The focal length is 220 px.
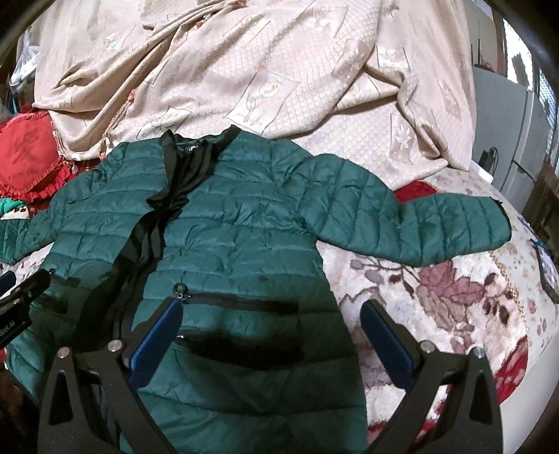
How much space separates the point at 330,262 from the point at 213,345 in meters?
0.190

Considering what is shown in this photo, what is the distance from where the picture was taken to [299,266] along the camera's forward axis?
0.784 feet

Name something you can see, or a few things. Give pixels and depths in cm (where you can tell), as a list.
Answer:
- grey cabinet [506,139]
- floral blanket [436,297]: 24.7 cm

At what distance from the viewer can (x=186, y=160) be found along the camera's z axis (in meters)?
0.337

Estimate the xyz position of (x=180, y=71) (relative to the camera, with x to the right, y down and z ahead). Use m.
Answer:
(-0.213, -0.396, 0.360)

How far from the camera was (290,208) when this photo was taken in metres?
0.317

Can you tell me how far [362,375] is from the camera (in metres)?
0.166

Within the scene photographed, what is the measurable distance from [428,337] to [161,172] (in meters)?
0.493

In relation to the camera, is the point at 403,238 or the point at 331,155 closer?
the point at 403,238

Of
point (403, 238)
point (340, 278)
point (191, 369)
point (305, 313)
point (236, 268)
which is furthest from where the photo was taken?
point (403, 238)

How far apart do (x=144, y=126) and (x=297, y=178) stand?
381 mm

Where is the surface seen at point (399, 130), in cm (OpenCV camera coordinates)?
(30.5, -25.6, 39.1)

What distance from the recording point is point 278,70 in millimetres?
399

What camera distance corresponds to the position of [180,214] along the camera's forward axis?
0.951ft

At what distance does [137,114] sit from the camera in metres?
0.404

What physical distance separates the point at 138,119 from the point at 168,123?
0.114 metres

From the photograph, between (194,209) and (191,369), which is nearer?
(191,369)

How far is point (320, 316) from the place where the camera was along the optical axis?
0.192 metres
